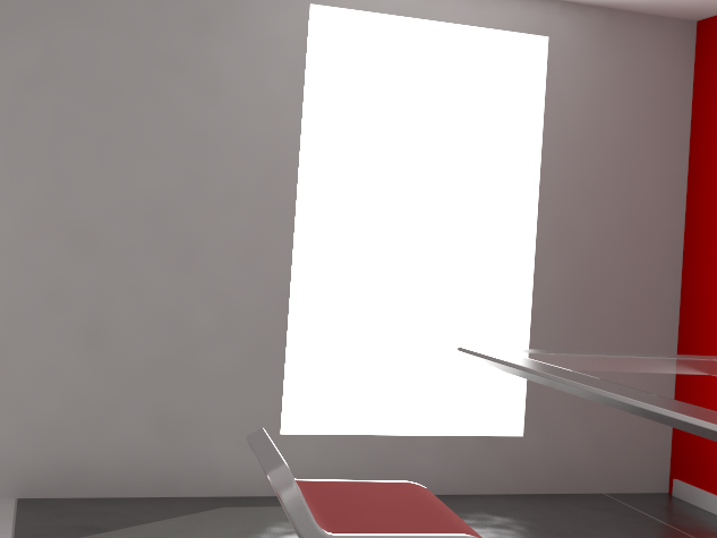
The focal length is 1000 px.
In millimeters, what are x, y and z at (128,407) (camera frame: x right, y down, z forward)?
(-1066, 639, 4686)

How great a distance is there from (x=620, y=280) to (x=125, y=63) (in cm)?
281

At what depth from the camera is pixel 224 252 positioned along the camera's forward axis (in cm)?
479

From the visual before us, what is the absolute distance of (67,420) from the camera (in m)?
4.61

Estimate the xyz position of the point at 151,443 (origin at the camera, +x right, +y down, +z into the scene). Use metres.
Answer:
(-0.97, 0.81, 4.73)

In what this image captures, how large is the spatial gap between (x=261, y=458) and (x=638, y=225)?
4002 mm

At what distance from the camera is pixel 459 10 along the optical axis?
5.09 metres

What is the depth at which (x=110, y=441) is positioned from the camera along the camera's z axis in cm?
467

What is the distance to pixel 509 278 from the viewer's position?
5547mm

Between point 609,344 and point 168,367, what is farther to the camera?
point 609,344

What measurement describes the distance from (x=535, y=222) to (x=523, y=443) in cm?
116

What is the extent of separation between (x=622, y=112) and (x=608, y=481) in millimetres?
1985

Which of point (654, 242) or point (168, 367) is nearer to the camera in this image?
point (168, 367)

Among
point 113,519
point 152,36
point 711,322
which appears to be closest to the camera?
point 113,519

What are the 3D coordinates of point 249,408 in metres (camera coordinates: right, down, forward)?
(-0.52, 0.67, 4.86)

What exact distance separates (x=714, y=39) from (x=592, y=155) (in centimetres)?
91

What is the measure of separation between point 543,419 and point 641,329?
750mm

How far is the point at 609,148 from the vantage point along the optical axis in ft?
17.7

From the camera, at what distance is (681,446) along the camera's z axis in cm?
549

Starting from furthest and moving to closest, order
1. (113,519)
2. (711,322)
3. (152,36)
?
(711,322) > (152,36) > (113,519)

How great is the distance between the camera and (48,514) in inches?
171

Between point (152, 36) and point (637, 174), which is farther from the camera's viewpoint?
point (637, 174)

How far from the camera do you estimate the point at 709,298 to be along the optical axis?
531 centimetres
